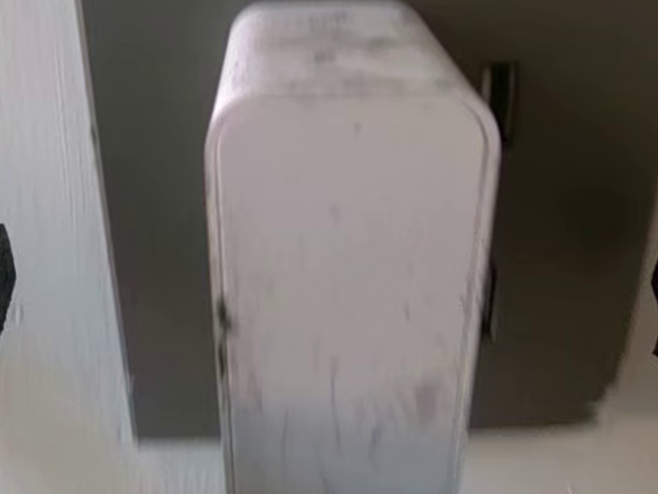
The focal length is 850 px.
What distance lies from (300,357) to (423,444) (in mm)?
20

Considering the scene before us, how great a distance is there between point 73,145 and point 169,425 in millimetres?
53

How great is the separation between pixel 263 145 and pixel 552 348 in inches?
3.26

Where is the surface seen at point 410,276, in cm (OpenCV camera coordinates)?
(0.9, 0.3, 9.6)

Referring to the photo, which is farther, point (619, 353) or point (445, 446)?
point (619, 353)

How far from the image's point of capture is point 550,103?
134mm

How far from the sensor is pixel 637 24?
0.428 feet

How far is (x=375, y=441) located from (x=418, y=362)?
0.012 metres

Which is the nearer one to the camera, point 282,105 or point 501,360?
point 282,105

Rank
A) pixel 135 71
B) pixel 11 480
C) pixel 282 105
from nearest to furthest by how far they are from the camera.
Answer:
pixel 282 105 < pixel 135 71 < pixel 11 480

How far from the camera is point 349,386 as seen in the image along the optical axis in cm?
10.1

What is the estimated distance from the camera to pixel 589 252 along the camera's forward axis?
145 mm

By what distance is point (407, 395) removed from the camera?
10.2 centimetres

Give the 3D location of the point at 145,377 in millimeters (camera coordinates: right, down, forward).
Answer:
(-33, 23, 150)

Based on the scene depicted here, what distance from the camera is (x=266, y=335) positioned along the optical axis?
0.098m

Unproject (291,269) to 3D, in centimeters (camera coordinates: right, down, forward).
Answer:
(-0.4, 0.3, 9.5)

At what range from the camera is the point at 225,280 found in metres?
0.096

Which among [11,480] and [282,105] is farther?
[11,480]

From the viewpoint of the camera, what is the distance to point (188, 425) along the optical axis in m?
0.153

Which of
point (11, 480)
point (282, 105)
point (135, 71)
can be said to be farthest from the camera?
point (11, 480)

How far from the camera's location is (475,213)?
0.094 m

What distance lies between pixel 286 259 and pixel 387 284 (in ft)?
0.038
